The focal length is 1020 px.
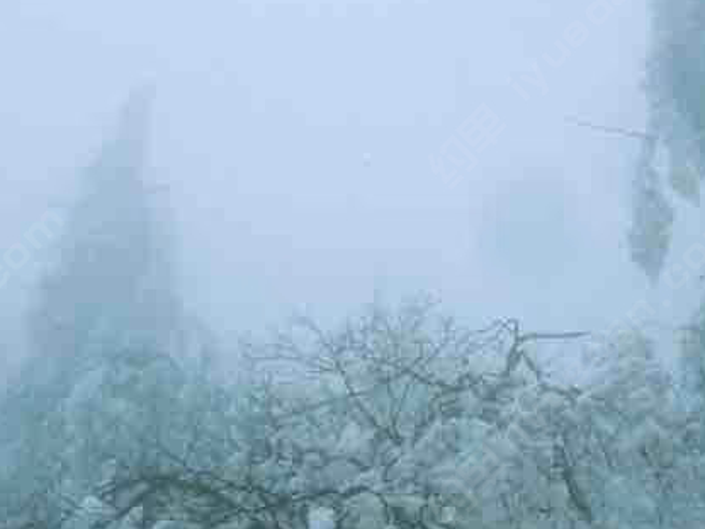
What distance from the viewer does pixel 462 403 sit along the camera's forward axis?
1137cm

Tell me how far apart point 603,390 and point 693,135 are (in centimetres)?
817

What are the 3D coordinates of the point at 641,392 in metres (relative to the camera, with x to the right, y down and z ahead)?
(3.28, 1.44, 11.27)

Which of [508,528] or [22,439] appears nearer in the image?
[508,528]

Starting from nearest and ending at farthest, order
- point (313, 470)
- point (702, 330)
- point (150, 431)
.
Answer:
1. point (313, 470)
2. point (702, 330)
3. point (150, 431)

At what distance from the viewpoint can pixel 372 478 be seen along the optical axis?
9.56 metres

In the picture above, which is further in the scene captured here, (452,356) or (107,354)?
(107,354)

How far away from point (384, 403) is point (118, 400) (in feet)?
37.4

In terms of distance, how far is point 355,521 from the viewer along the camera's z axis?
9443 millimetres

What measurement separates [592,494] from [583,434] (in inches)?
28.3

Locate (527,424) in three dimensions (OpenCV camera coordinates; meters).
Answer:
(1.81, 1.65, 10.33)

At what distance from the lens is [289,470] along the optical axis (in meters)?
11.3

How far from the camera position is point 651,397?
11.3 m

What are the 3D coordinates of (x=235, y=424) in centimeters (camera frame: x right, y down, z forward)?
(-160, 222, 1418)

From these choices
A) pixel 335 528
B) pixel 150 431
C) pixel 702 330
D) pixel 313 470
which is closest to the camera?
pixel 335 528

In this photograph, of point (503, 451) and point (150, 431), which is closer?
point (503, 451)

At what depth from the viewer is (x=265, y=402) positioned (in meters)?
12.6

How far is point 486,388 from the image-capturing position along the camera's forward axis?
11534 millimetres

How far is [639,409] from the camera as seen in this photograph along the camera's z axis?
11.3 m

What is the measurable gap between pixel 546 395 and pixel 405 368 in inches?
80.3

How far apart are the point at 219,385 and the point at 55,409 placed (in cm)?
540

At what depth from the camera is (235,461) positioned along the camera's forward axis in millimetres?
11941

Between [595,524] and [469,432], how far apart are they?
6.15 feet
